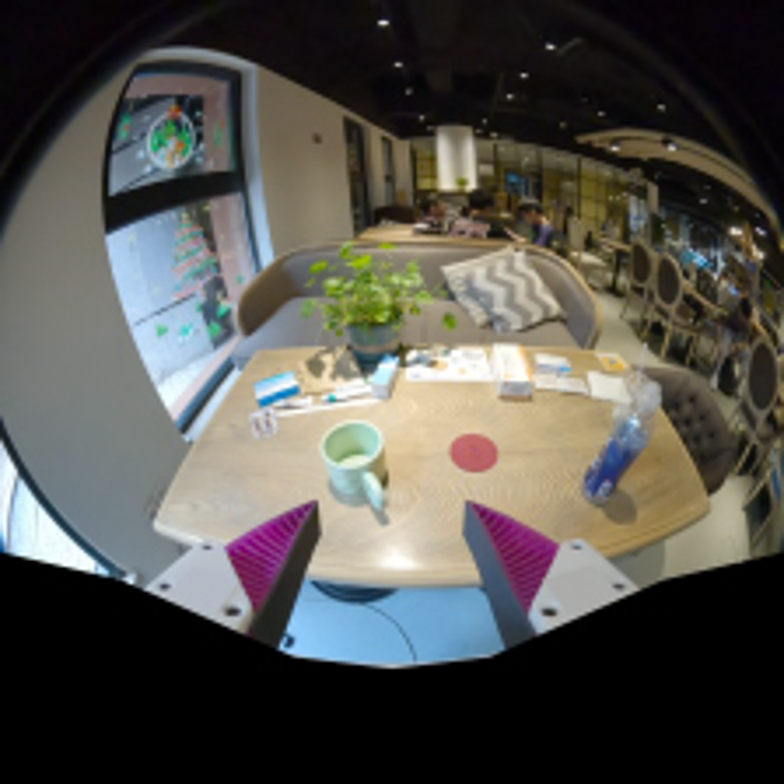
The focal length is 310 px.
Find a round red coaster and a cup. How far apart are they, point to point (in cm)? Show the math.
Round red coaster: at (470, 453), depth ≈ 54.5 cm
Cup: at (351, 453), depth ≈ 54.4 cm
Gap across the image ≈ 21.8 cm
Depth gap = 54.5 − 54.4 = 0.1 cm
Total distance = √(gap across the image² + depth gap²) = √(21.8² + 0.1²) = 21.8 cm
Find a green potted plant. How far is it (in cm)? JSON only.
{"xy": [365, 299], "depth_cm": 67.9}
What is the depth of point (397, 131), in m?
4.191
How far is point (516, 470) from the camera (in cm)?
50.4
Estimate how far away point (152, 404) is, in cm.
86.1
